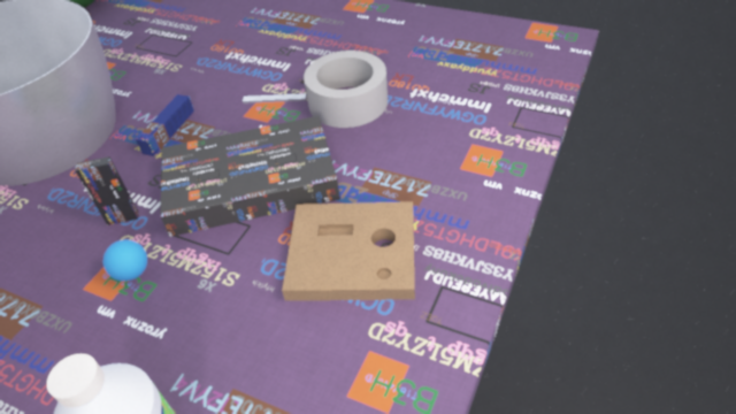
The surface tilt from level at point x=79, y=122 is 80 deg.
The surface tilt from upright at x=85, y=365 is 90 deg.
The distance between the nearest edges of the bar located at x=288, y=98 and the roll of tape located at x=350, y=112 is 7 mm.
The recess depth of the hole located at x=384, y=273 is 5 mm.
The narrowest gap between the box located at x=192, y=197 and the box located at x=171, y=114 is 35 mm.
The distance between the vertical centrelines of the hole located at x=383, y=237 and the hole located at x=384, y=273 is 47 mm.
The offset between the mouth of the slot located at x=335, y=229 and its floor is 7 mm.
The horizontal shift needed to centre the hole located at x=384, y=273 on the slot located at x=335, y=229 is 79 mm.
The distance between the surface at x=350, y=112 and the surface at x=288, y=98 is 115 mm.
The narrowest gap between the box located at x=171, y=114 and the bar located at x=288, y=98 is 69 mm.
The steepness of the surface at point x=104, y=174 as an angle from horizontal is 90 deg.
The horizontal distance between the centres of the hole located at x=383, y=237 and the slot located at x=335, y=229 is 53 mm.
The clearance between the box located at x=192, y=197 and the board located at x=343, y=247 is 10 mm.
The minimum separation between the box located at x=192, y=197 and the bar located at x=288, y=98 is 85 mm.
